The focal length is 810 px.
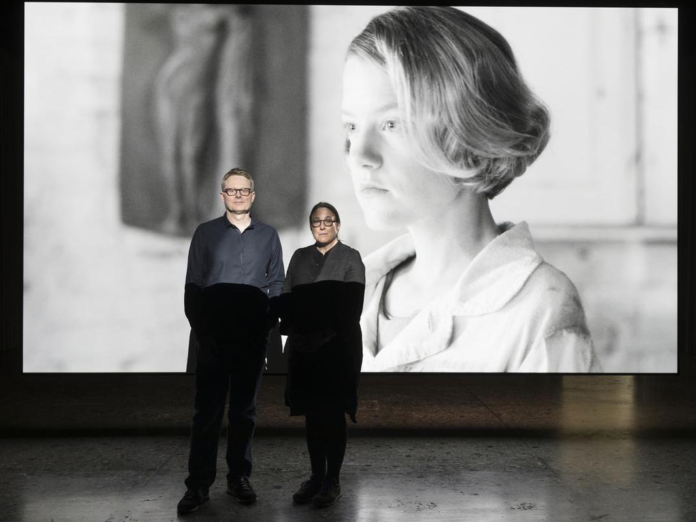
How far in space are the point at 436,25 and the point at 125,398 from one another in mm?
4153

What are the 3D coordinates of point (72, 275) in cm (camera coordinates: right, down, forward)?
(-203, 11, 603)

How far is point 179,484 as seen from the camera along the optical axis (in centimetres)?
446

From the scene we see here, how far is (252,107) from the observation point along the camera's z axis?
6.08 metres

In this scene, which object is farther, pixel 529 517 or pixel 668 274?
pixel 668 274

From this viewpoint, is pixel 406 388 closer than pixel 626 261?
No

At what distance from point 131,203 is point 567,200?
3235mm

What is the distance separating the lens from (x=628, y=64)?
6.07m

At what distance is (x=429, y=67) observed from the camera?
19.8ft

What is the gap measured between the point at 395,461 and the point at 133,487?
1.56m

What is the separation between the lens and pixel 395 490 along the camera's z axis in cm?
434

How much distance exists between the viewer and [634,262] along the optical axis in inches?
237

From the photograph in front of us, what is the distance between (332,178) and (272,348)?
4.50ft

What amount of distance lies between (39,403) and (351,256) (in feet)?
13.4

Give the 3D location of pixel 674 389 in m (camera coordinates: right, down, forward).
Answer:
(3.17, 1.25, 7.87)

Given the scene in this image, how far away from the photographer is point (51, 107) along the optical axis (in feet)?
19.7

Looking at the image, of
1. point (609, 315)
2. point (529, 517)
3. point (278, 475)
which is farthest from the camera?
point (609, 315)

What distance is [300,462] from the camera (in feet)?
16.2

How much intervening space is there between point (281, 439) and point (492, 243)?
82.1 inches

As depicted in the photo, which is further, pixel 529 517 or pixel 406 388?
pixel 406 388

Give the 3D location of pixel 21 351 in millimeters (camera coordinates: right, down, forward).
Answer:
(-2403, 665, 6033)

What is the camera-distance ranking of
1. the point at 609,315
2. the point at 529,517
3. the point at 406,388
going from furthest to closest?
the point at 406,388, the point at 609,315, the point at 529,517

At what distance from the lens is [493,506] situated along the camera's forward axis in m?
4.04
